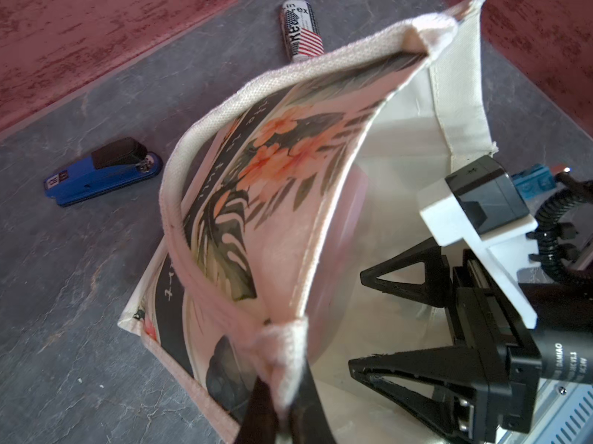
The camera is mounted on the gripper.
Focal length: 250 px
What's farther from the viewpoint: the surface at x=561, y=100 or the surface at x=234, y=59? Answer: The surface at x=561, y=100 is deeper.
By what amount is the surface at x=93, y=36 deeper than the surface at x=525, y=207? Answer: Around 239 millimeters deeper.
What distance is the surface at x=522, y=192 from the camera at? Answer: Approximately 144 millimeters.
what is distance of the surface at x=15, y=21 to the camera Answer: The depth is 306 millimeters.
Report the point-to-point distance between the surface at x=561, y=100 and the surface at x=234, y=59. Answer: 670 millimeters or so.
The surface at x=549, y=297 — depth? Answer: It's 166 millimeters away.
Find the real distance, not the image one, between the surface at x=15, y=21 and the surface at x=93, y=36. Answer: approx 90 millimeters
